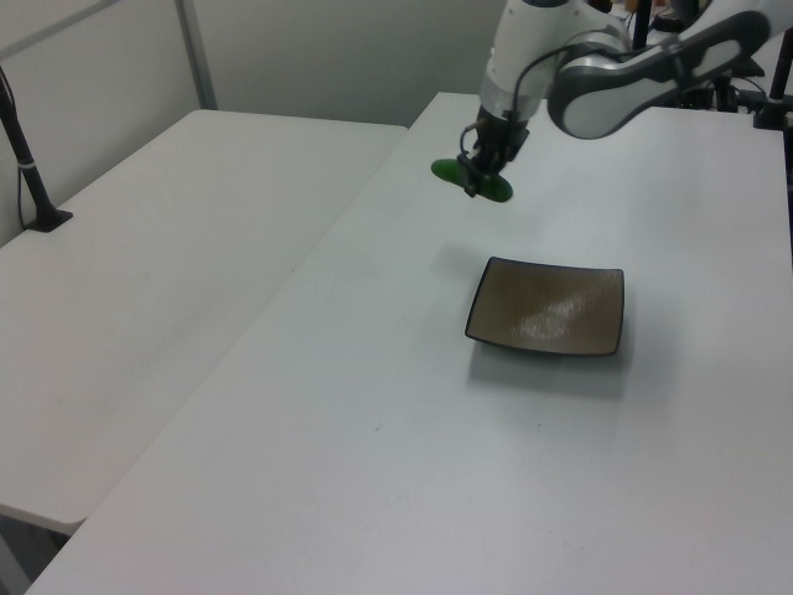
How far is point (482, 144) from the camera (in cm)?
111.9
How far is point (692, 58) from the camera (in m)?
0.86
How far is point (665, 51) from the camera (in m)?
0.87
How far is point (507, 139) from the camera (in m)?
1.10
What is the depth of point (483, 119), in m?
1.09
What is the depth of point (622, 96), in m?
0.90
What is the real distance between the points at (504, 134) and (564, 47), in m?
0.16
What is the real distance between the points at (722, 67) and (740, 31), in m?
0.05
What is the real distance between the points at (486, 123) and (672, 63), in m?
0.29
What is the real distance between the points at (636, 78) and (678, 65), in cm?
4.8
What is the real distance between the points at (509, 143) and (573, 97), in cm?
19.5
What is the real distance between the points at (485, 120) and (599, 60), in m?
0.21
